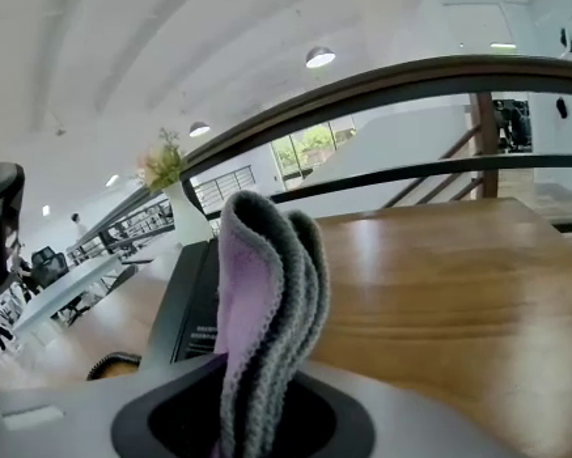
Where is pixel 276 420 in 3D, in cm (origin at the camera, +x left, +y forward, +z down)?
(0.0, 6.1, 7.9)

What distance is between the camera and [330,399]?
0.057m

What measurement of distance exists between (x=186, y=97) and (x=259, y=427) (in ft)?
20.888

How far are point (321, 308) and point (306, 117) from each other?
1.802ft

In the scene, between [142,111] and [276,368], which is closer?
[276,368]

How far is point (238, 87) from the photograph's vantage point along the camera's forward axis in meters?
4.902

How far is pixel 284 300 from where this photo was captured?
0.257 ft

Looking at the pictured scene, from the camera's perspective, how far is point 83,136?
3.147 meters

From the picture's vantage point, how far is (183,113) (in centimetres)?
508.3

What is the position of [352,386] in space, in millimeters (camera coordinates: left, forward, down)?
(-30, 66, 62)

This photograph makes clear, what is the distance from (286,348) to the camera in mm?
73

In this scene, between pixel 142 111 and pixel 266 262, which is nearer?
pixel 266 262

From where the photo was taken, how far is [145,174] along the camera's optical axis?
42.1 cm

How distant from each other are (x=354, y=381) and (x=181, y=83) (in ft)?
19.672

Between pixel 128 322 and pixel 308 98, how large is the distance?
0.673 m

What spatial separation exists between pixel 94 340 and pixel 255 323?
46.8 centimetres

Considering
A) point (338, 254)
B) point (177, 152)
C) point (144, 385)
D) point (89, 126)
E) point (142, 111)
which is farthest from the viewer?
point (142, 111)

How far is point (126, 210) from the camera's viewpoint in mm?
971

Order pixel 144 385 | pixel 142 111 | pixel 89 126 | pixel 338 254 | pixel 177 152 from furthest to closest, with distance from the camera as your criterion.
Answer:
pixel 142 111 > pixel 89 126 > pixel 177 152 > pixel 338 254 > pixel 144 385

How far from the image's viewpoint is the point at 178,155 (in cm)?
46.3

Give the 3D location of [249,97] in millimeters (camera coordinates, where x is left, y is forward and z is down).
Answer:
(931, 5368, -3885)

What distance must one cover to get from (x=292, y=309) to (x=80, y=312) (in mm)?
4486
